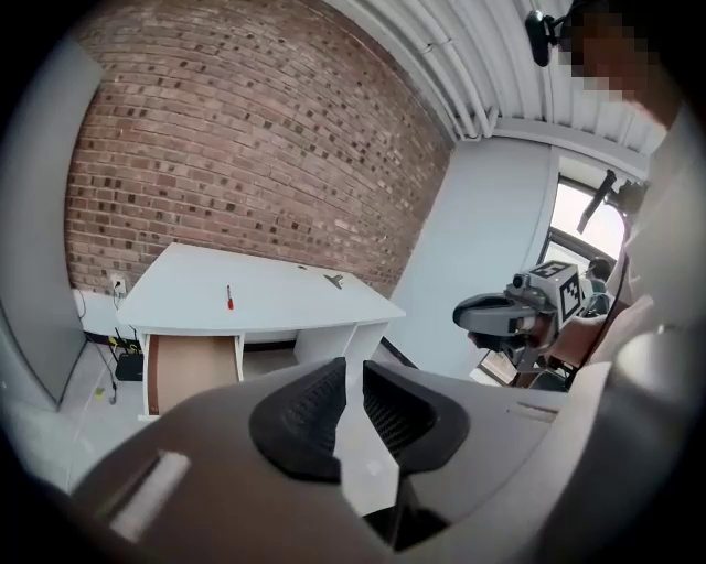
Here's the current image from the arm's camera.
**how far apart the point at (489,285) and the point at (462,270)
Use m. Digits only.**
0.28

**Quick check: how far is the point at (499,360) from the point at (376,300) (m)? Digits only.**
1.37

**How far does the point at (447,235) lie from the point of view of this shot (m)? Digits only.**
1.55

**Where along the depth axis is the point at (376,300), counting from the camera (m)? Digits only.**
1.02

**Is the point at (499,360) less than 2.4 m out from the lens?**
Yes.

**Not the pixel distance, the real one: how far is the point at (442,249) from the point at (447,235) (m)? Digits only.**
0.16

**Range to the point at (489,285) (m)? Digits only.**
1.23

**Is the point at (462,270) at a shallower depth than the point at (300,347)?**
No.

